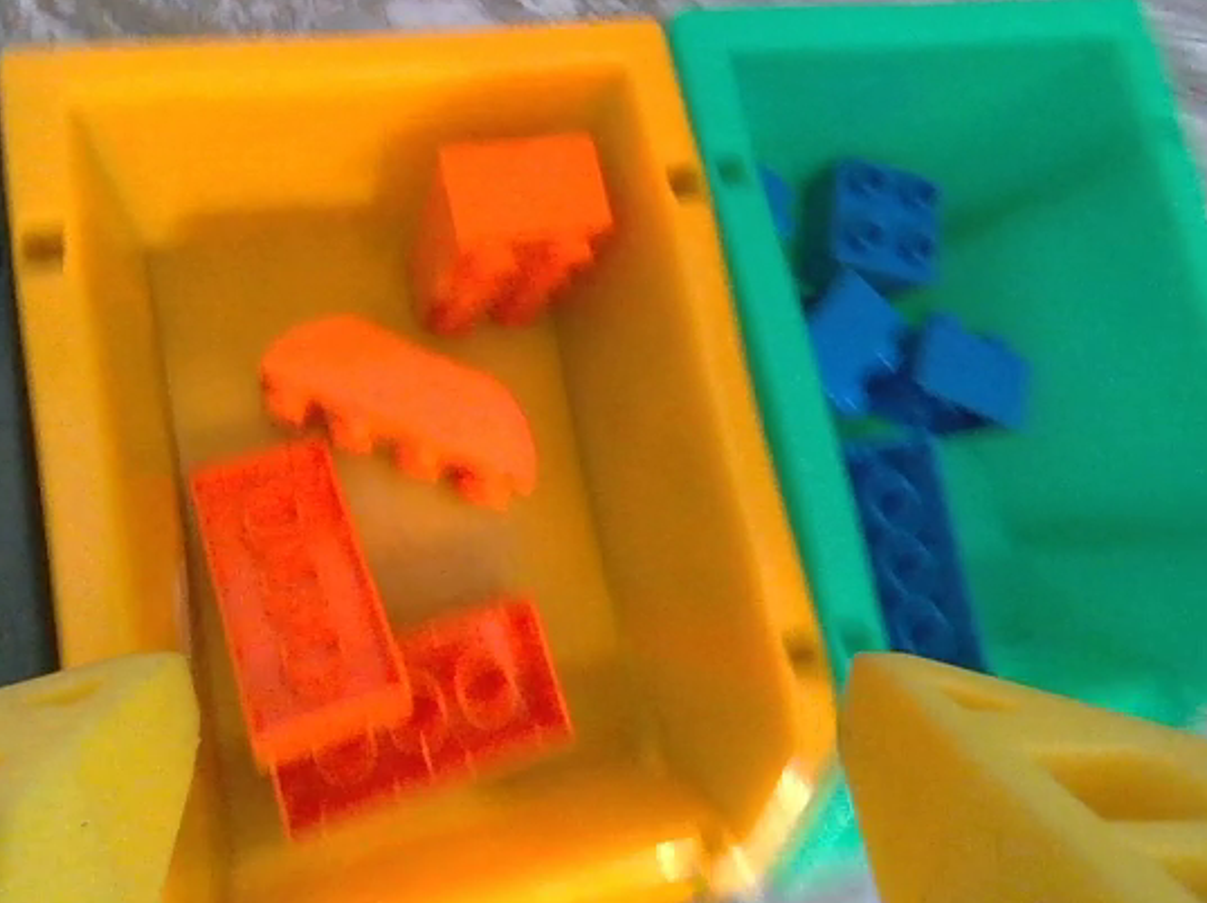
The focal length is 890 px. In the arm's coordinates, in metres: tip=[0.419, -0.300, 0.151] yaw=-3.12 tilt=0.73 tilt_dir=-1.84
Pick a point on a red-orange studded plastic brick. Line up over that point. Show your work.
Red-orange studded plastic brick: at (306, 630)
Spot straight below the gripper: (405, 647)
Offset right in the picture ≈ -0.021 m
Offset up in the picture ≈ 0.004 m
Picture right, in the arm's axes = (cos(yaw), sin(yaw)) = (cos(-3.12), sin(-3.12)) = (-1.000, -0.022)
Picture up, in the arm's axes = (-sin(yaw), cos(yaw)) = (0.022, -1.000)
Move = offset right × picture right + offset up × picture up = -0.021 × (-1.000, -0.022) + 0.004 × (0.022, -1.000) = (0.021, -0.004) m
Goal = tip + move = (0.419, -0.300) + (0.021, -0.004) = (0.440, -0.304) m
Distance to move = √(0.021² + (-0.004)²) = 0.021 m
Lined up to begin with (within 0.02 m)? 0.021 ≥ 0.02, so no
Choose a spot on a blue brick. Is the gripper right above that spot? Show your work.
Blue brick: at (857, 331)
Spot straight below the gripper: (405, 647)
Offset right in the picture ≈ 0.110 m
Offset up in the picture ≈ 0.075 m
Picture right, in the arm's axes = (cos(yaw), sin(yaw)) = (cos(-3.12), sin(-3.12)) = (-1.000, -0.022)
Picture up, in the arm's axes = (-sin(yaw), cos(yaw)) = (0.022, -1.000)
Move = offset right × picture right + offset up × picture up = 0.110 × (-1.000, -0.022) + 0.075 × (0.022, -1.000) = (-0.108, -0.077) m
Goal = tip + move = (0.419, -0.300) + (-0.108, -0.077) = (0.311, -0.377) m
Distance to move = √((-0.108)² + (-0.077)²) = 0.133 m
Lined up (within 0.02 m)? 0.133 ≥ 0.02, so no
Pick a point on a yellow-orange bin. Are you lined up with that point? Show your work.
Yellow-orange bin: at (216, 192)
Spot straight below the gripper: (405, 647)
Offset right in the picture ≈ -0.044 m
Offset up in the picture ≈ 0.093 m
Picture right, in the arm's axes = (cos(yaw), sin(yaw)) = (cos(-3.12), sin(-3.12)) = (-1.000, -0.022)
Picture up, in the arm's axes = (-sin(yaw), cos(yaw)) = (0.022, -1.000)
Move = offset right × picture right + offset up × picture up = -0.044 × (-1.000, -0.022) + 0.093 × (0.022, -1.000) = (0.046, -0.092) m
Goal = tip + move = (0.419, -0.300) + (0.046, -0.092) = (0.465, -0.392) m
Distance to move = √(0.046² + (-0.092)²) = 0.103 m
Lined up (within 0.02 m)? 0.103 ≥ 0.02, so no
